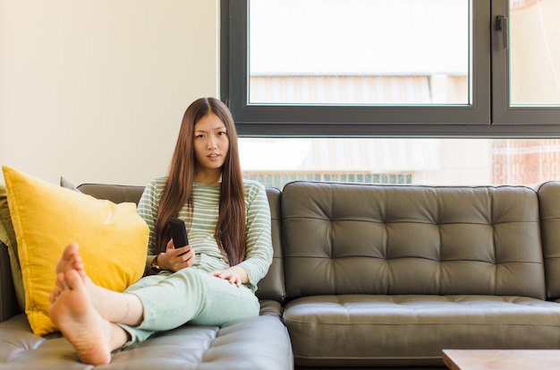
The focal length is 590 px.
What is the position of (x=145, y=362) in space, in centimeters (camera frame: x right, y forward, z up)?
(-29, 126, -38)

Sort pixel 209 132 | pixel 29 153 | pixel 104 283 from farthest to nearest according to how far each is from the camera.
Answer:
pixel 29 153 > pixel 209 132 > pixel 104 283

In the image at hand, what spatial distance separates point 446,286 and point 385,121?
0.92 meters

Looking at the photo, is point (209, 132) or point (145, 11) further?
point (145, 11)

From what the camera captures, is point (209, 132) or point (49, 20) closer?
point (209, 132)

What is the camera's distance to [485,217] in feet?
7.88

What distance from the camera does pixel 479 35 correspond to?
113 inches

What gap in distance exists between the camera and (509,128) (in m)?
2.87

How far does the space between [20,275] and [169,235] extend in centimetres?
54

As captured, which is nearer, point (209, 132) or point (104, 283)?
point (104, 283)

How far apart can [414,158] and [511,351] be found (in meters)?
1.62

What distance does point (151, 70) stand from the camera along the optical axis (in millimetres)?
2709

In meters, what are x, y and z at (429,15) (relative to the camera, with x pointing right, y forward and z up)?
(0.75, 2.93, 0.84)

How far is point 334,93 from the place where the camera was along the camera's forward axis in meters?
2.91

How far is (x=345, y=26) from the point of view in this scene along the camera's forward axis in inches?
115

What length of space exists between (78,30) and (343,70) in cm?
128

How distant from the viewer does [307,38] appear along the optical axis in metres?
2.93

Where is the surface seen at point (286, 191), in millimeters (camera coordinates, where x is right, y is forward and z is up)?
(27, 2395, -26)

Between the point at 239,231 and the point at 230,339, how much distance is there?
632mm

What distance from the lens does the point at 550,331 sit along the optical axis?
1.85 m

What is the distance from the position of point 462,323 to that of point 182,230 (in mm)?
915

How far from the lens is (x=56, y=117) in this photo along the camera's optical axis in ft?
8.79

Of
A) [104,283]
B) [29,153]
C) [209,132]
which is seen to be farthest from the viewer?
[29,153]
